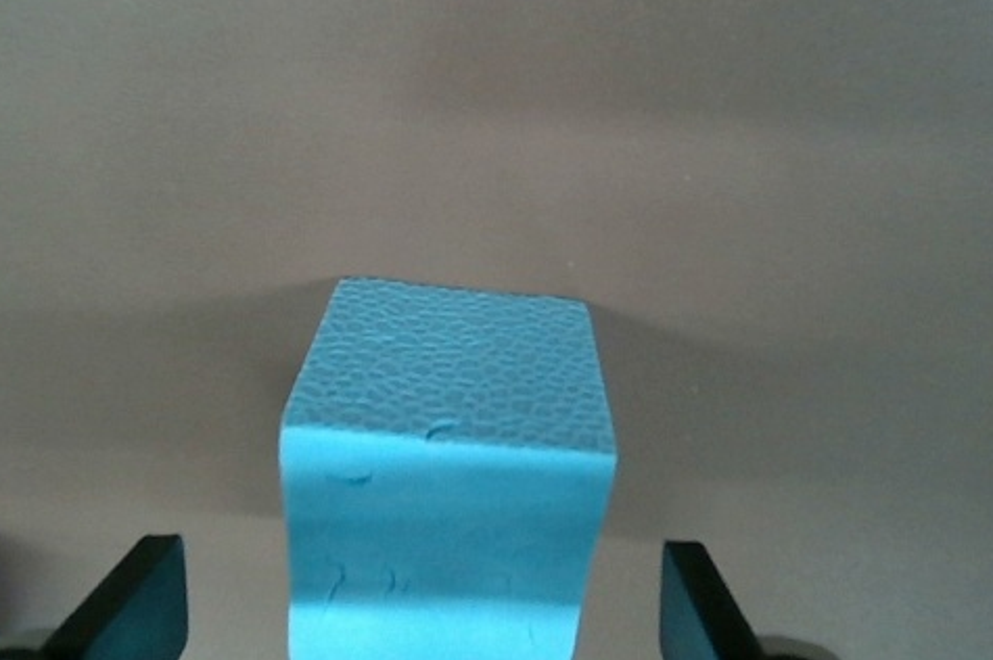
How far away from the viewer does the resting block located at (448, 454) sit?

5.6 in

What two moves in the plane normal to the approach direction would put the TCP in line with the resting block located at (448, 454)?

0.2 in right; 1.1 in up

